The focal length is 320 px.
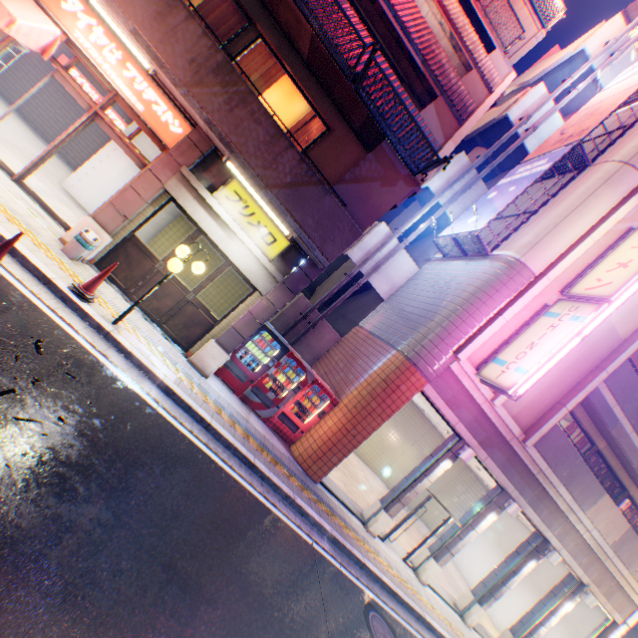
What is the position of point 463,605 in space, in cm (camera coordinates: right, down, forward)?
(534, 1063, 1184)

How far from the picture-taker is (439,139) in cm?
881

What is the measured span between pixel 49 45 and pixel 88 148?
6575mm

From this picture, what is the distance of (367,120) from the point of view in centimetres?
761

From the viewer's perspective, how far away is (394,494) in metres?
10.4

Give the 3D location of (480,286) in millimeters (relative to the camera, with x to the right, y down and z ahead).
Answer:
(4967, -993, 9781)

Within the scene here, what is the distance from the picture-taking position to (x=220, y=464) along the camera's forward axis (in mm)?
6508

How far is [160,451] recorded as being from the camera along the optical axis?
5.33 m

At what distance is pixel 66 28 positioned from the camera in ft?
22.5

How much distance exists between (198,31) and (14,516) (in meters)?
8.38

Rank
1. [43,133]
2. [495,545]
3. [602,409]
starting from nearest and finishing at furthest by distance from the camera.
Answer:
[602,409] → [43,133] → [495,545]

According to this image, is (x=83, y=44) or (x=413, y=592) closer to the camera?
(x=83, y=44)

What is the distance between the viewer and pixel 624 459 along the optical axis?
40.8 feet

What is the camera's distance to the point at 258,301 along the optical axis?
8445mm

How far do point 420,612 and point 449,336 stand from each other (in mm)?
7712

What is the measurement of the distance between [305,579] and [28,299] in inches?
277

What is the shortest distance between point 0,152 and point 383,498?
48.7 feet

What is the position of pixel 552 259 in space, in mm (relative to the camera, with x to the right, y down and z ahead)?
(7042, -1787, 9609)

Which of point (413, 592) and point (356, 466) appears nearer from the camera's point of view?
point (413, 592)

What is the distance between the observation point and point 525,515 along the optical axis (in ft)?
37.5

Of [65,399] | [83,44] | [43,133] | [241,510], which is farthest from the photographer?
[43,133]

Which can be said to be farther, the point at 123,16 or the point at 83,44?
the point at 83,44

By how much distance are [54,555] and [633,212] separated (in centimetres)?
1506
